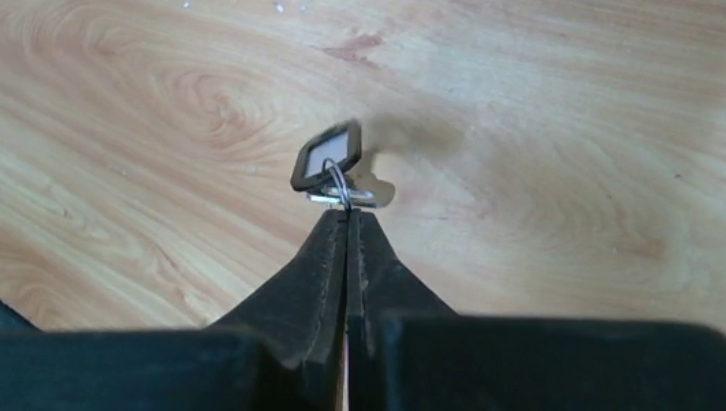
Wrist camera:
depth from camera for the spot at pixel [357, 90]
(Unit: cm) 20.3cm
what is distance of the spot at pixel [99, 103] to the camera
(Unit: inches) 10.8in
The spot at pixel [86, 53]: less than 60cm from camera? yes
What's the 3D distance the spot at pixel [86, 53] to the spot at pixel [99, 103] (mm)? 24mm
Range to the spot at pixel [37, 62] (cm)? 29.2cm
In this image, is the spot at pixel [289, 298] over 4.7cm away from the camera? yes
